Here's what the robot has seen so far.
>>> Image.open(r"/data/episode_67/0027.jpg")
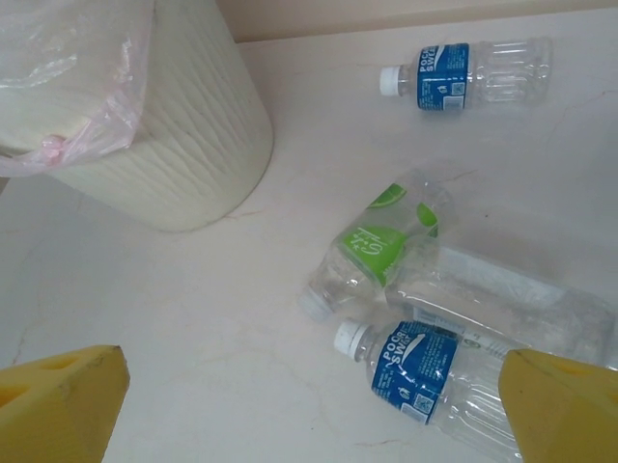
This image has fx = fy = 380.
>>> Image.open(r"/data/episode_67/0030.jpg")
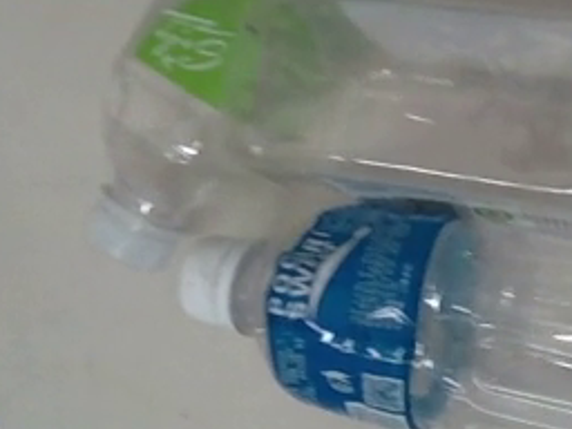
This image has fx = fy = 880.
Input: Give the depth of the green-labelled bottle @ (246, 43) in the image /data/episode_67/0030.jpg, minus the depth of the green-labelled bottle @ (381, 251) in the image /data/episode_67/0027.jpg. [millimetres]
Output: -52
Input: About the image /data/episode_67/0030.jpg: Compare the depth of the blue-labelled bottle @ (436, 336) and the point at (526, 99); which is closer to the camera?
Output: point at (526, 99)
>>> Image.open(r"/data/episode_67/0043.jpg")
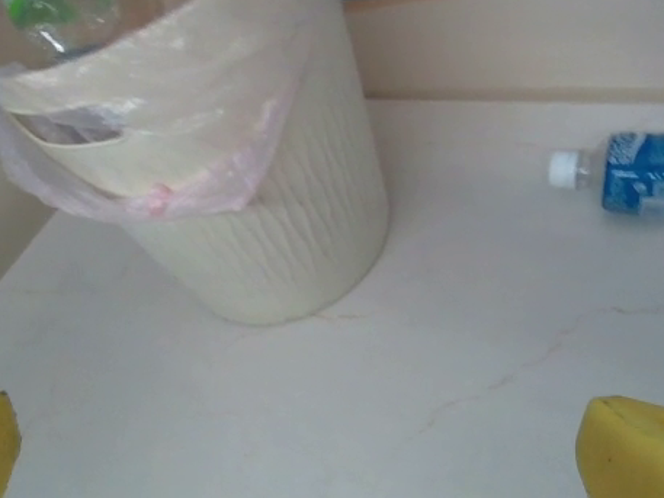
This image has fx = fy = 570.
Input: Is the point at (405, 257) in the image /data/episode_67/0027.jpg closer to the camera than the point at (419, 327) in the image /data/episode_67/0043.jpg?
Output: yes
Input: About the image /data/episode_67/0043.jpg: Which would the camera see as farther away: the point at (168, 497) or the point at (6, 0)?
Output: point at (168, 497)
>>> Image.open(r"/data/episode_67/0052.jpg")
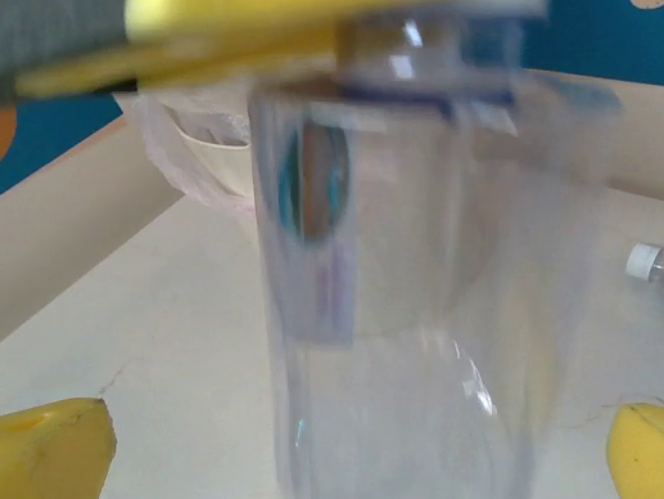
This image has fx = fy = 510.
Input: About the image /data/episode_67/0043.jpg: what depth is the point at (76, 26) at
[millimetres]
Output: 344
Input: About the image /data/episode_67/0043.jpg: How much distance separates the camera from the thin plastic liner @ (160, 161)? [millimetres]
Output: 336
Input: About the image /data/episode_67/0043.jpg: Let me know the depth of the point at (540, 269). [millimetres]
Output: 475
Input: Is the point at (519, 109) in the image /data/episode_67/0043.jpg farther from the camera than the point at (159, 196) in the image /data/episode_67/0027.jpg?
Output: yes
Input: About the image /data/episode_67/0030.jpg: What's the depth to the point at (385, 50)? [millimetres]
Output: 232
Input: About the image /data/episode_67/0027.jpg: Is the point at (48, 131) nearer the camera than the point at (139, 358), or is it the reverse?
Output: point at (48, 131)
